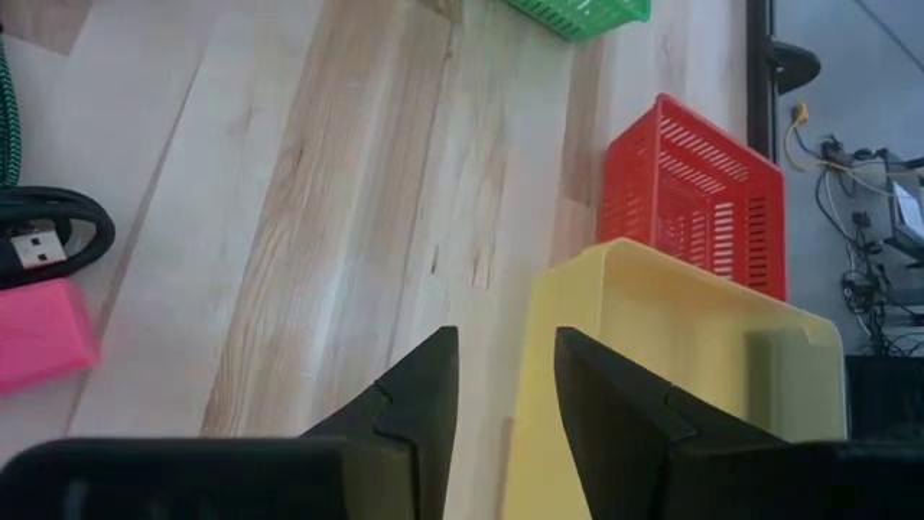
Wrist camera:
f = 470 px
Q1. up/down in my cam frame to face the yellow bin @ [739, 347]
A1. Looks like down.

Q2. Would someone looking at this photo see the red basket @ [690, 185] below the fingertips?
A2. No.

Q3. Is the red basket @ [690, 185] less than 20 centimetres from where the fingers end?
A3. No

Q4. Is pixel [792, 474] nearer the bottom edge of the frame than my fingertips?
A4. Yes.

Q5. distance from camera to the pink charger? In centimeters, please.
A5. The camera is 15.3 centimetres from the pink charger.

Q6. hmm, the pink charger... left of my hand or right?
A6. Left, judging by the image.

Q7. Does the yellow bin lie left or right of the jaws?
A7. My answer: right.

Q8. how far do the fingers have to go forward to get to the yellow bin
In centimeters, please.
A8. 24.5 centimetres forward.

